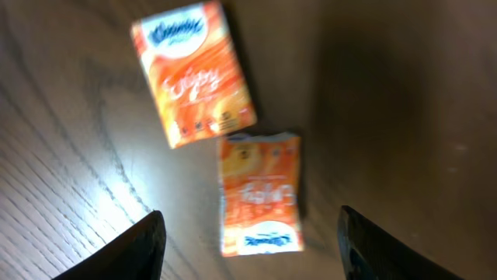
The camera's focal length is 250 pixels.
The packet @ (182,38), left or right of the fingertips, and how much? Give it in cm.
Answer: 3.7 centimeters to the left to line up with the packet @ (182,38).
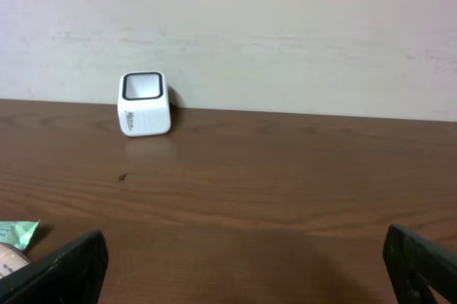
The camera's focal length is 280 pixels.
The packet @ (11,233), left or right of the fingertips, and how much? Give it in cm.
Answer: 23.1 centimeters to the left to line up with the packet @ (11,233).
